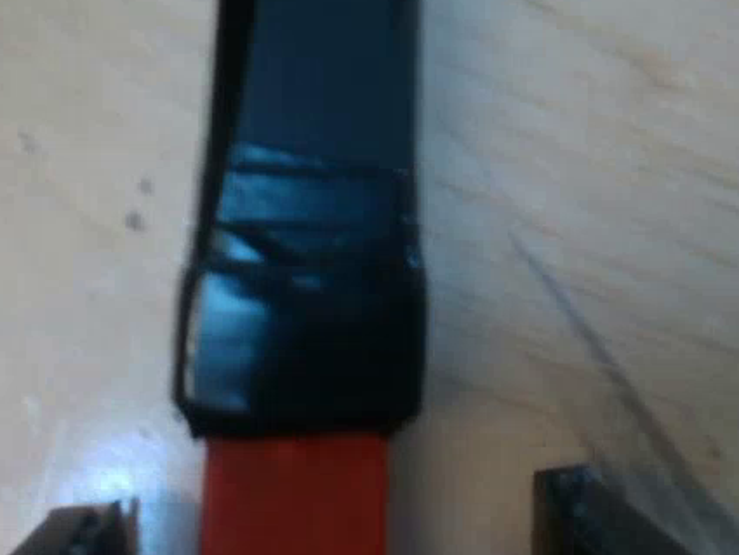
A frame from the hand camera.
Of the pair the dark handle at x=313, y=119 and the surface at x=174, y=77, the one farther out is the surface at x=174, y=77.
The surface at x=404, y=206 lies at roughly 0.105 m from the camera.
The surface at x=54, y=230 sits 0.127 m from the camera.
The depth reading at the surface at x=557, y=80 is 0.140 m.
